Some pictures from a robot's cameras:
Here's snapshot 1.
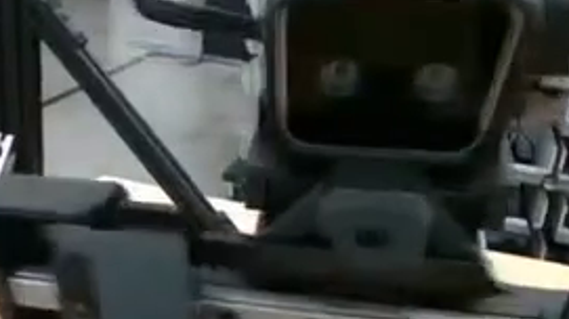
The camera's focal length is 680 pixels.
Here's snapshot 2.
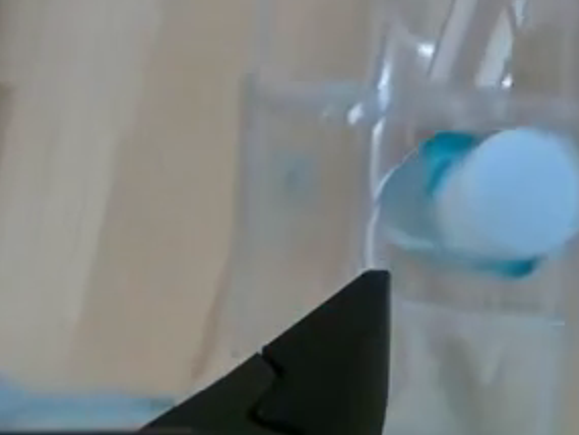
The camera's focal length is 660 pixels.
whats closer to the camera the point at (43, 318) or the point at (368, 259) The point at (368, 259)
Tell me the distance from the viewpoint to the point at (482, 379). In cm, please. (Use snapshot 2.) 20.6 cm
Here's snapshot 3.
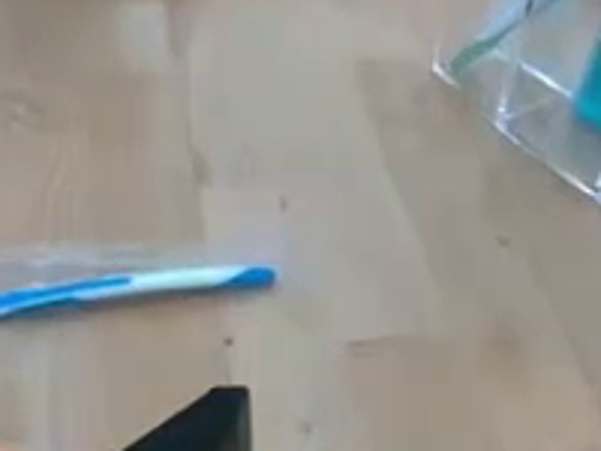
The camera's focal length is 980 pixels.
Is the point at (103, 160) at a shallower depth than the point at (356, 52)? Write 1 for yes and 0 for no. 1
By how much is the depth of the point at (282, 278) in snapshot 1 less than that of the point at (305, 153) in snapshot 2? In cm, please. 6.0 cm
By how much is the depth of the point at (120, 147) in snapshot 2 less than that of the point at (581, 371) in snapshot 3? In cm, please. 14.2 cm
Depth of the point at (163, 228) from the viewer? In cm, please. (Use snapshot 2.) 24.0 cm
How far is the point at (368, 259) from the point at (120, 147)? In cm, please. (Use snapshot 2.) 9.4 cm
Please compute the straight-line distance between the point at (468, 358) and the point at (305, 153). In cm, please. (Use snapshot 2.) 8.4 cm
